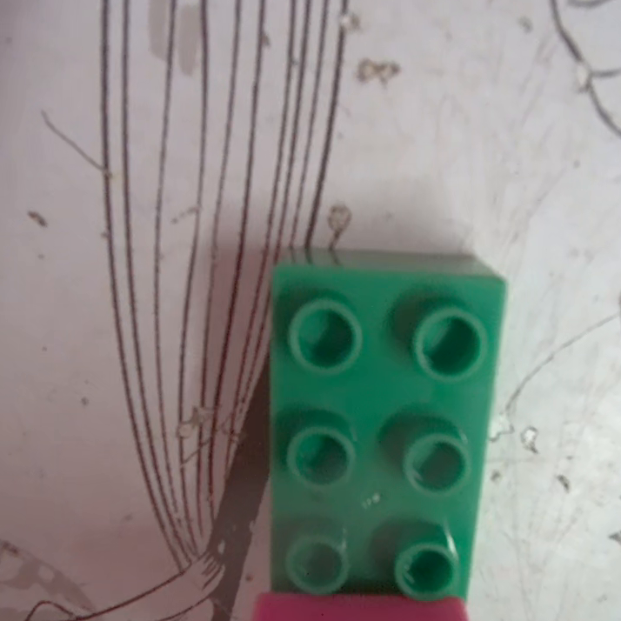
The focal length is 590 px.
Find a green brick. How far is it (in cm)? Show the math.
Location: (384, 324)
Edges: (271, 419), (487, 429)
Size in the image = sqrt((487 - 271)^2 + (429 - 419)^2) = 216 px
Real size: about 3.0 cm
Depth = focal length * real size / size in the image = 590 * 3.0 / 216 = 8.2 cm
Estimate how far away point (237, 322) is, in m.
0.099
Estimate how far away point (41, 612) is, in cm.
11.8
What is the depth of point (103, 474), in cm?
10.8
